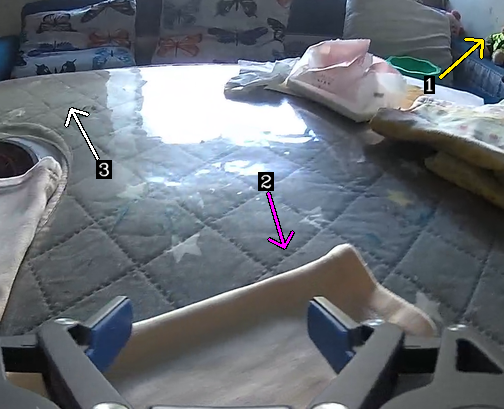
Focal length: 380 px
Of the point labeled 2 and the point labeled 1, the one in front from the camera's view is the point labeled 2.
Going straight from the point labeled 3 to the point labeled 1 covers 2101 mm.
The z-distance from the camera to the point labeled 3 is 382 mm.
